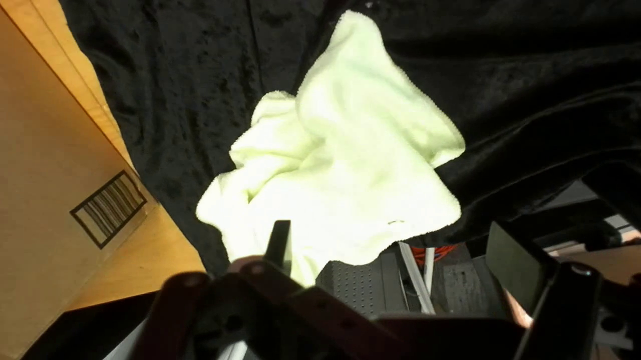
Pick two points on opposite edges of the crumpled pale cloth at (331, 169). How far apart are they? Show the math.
Physical size ≈ 23.7 cm
Edges: (226, 252), (426, 96)
Size in the image = √((426 - 226)² + (252 - 96)²) = 254 px
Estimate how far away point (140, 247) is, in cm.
40.7
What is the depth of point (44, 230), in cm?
26.2
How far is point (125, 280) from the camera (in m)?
0.434
